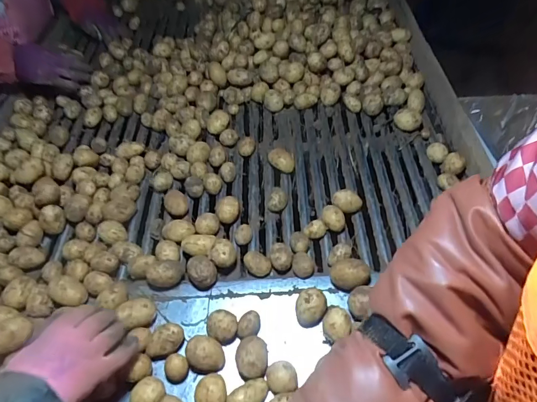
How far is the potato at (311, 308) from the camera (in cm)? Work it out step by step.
Endpoints: (311, 287), (311, 327)
True size ~ 5.8 cm
Size in the image = 327 - 287 = 40 px
Focal length ~ 380 px
Distance from the camera = focal length * true size / size in the image = 380 * 5.8 / 40 = 55.1 cm
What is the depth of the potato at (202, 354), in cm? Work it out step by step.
Endpoints: (185, 353), (224, 353)
True size ~ 5.4 cm
Size in the image = 224 - 185 = 39 px
Distance from the camera = focal length * true size / size in the image = 380 * 5.4 / 39 = 52.6 cm
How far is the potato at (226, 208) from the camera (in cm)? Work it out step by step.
Endpoints: (227, 195), (227, 224)
True size ~ 5.0 cm
Size in the image = 224 - 195 = 29 px
Distance from the camera = focal length * true size / size in the image = 380 * 5.0 / 29 = 65.5 cm
